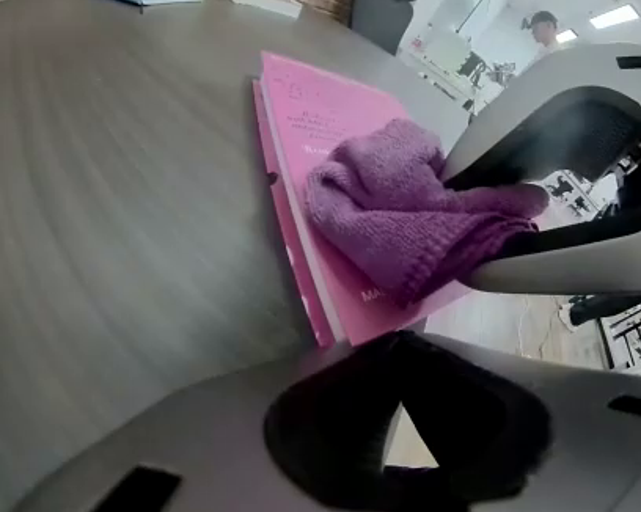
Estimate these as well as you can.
Input: In this picture, how far from the camera is point x=209, y=47? I need it in centimeters. Roughly is fine. Number only.
Output: 21
Input: In this picture, how far from the camera is point x=253, y=318? I need it in centimeters. Roughly is fine. Number only.
Output: 10
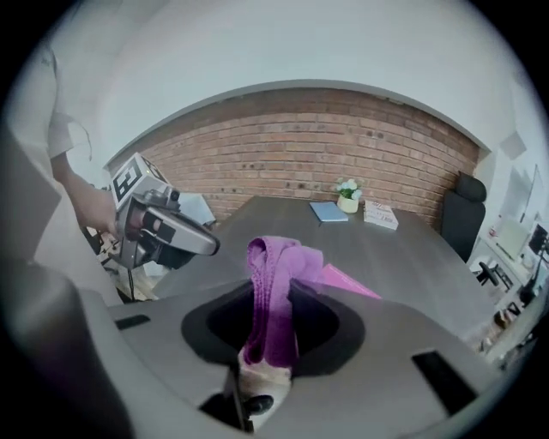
Input: In this picture, how far from the camera is point x=322, y=166? I need it in centimeters. Roughly is fine. Number only.
Output: 73
Input: In this picture, how far from the camera is point x=342, y=114? I need it in centimeters. Roughly is fine. Number only.
Output: 56
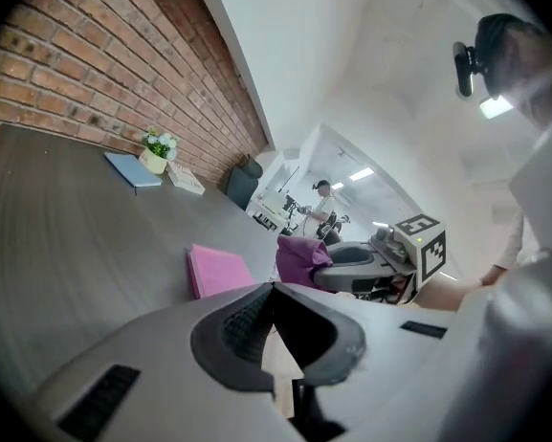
Input: In this picture, how far from the camera is point x=243, y=186? I need it in centimeters. Roughly is fine. Number only.
Output: 145
Input: In this picture, how far from the camera is point x=265, y=203? I need it in centimeters. Roughly is fine. Number only.
Output: 198
